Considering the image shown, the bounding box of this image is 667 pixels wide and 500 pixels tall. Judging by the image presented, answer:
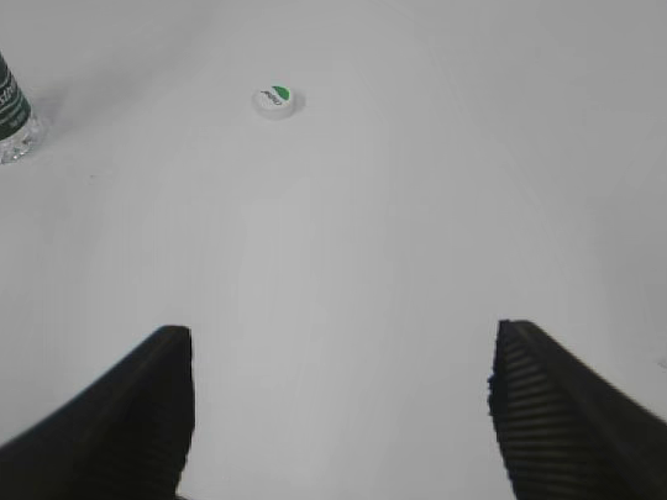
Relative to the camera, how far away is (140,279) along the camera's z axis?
397 mm

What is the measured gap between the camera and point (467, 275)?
0.398m

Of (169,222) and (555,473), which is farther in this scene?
(169,222)

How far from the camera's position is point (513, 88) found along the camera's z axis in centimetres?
50.8

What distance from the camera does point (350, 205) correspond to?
433 millimetres

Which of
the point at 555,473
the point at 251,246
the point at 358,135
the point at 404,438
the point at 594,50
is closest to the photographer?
the point at 555,473

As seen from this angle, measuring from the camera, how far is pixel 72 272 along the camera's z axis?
40.2cm

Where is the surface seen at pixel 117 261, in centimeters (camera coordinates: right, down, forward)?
(-14.2, 0.7, 40.7)

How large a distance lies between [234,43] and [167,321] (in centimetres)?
28.1

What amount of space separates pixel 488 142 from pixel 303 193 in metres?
0.153

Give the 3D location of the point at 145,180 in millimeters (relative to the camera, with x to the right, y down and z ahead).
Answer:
(-137, -51, 447)

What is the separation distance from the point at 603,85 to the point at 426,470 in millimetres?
364

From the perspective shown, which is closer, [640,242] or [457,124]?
[640,242]

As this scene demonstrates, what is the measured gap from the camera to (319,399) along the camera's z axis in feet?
1.145

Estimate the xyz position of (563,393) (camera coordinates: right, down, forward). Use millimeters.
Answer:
(34, 21, 89)

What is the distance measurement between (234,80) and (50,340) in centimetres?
25.6

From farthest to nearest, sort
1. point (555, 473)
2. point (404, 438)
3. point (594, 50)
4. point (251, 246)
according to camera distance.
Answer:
point (594, 50) → point (251, 246) → point (404, 438) → point (555, 473)

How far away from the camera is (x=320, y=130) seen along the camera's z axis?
0.479 metres

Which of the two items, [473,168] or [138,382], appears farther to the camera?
[473,168]

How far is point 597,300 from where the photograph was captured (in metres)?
0.388

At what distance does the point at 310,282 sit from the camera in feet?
1.295

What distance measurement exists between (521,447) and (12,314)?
14.23 inches

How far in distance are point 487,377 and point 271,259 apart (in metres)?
0.157
